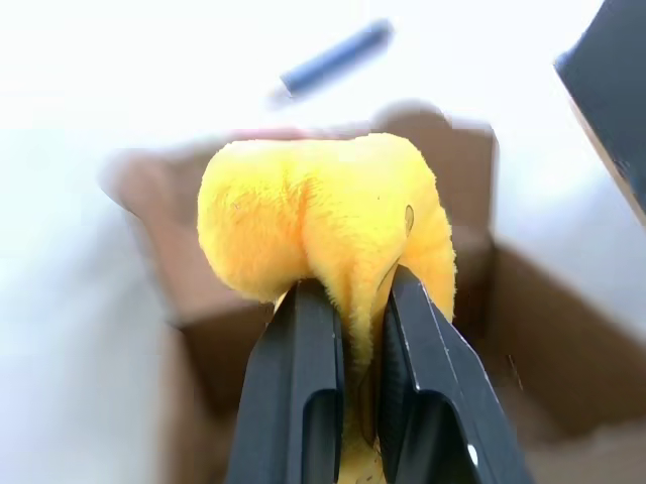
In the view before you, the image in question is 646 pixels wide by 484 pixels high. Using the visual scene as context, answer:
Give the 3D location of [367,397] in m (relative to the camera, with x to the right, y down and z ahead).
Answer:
(0.008, 0.028, 0.073)

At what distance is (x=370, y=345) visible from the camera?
0.071m

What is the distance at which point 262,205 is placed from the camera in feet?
0.240

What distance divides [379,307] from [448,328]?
0.50 inches

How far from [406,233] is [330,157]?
0.80 inches

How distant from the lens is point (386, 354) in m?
0.066

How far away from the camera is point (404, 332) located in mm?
62

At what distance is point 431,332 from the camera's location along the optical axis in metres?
0.063

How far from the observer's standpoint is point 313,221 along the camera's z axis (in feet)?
0.229

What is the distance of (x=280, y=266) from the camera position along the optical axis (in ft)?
0.246

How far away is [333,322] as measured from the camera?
0.068 meters

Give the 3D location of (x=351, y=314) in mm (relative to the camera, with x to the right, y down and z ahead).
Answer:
(5, 13, 71)

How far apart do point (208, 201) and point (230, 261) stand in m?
0.014

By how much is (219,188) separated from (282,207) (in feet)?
0.053

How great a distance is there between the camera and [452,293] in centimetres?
11.4

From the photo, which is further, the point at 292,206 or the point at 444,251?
the point at 444,251

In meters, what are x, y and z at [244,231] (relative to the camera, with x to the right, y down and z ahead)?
(-0.015, -0.002, 0.076)

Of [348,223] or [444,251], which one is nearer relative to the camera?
[348,223]
